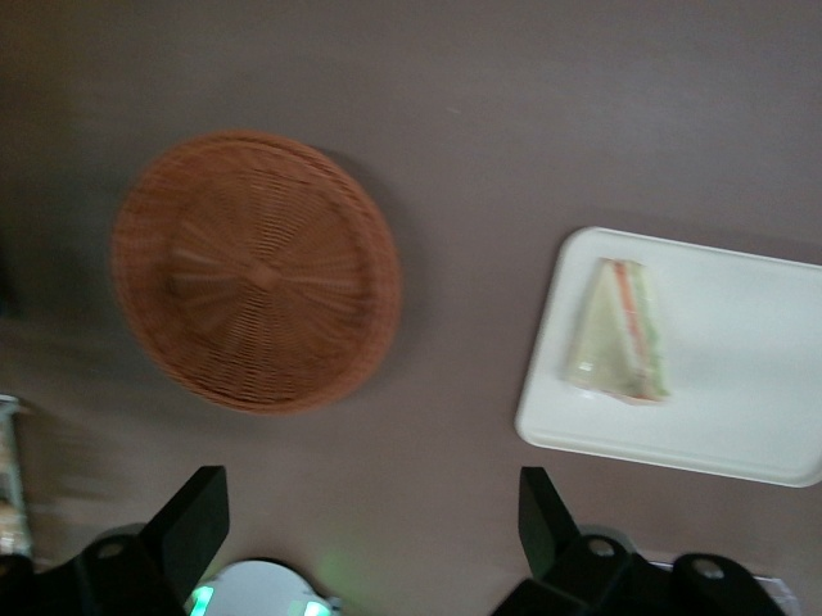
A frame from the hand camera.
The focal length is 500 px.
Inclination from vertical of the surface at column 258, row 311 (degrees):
88°
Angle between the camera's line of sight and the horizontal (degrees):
72°
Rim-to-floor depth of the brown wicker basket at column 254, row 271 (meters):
0.047 meters
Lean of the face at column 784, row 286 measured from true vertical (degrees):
88°
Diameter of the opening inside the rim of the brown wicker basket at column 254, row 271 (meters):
0.269 meters
